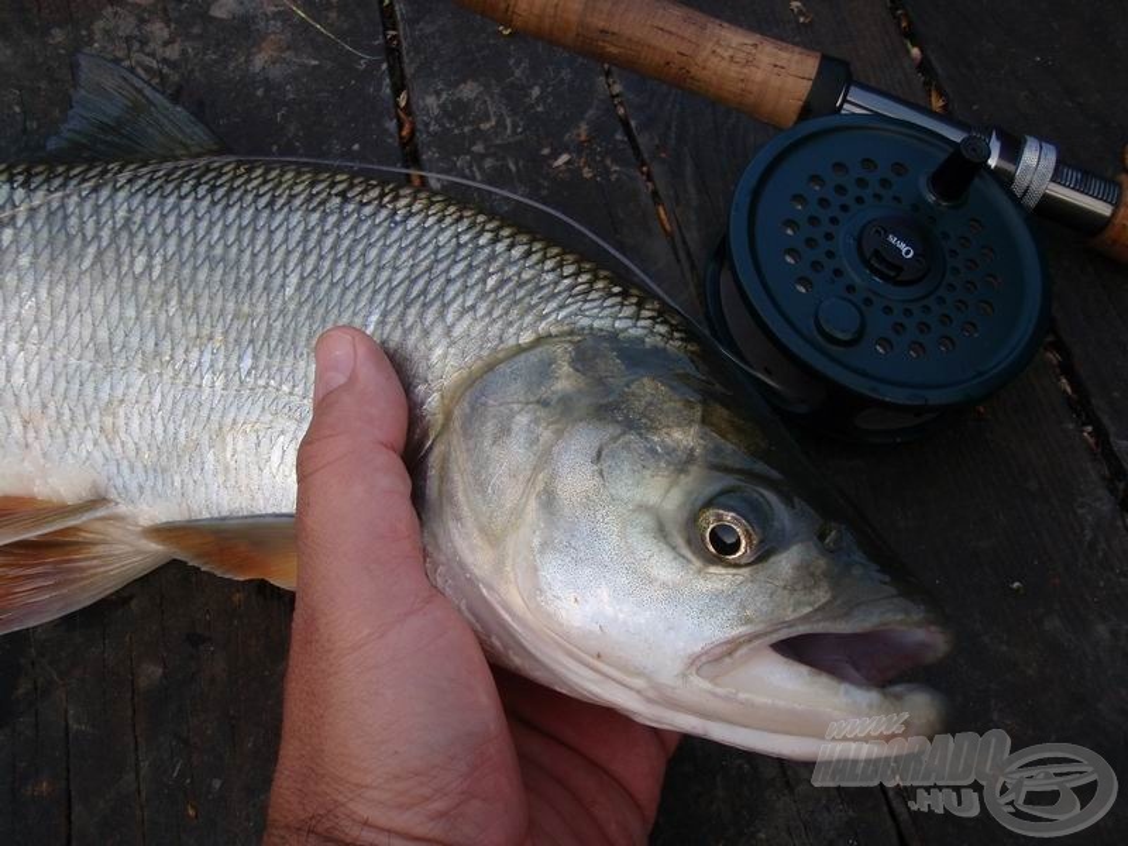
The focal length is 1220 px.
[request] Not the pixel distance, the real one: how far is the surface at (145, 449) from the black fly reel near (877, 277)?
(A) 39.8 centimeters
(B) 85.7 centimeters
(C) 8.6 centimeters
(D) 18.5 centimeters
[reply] D
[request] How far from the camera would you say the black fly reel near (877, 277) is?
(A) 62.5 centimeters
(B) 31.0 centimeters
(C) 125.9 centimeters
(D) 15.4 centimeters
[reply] B
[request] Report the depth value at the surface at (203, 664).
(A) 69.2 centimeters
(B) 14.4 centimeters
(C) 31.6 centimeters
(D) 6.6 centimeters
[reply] C
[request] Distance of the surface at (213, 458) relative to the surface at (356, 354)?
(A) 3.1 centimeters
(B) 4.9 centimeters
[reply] B
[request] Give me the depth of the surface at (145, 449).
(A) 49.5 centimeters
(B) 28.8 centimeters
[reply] B
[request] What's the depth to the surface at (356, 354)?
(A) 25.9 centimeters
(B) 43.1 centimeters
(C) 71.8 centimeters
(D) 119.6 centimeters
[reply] A
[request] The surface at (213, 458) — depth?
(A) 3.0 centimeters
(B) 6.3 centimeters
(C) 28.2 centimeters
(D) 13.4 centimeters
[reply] C
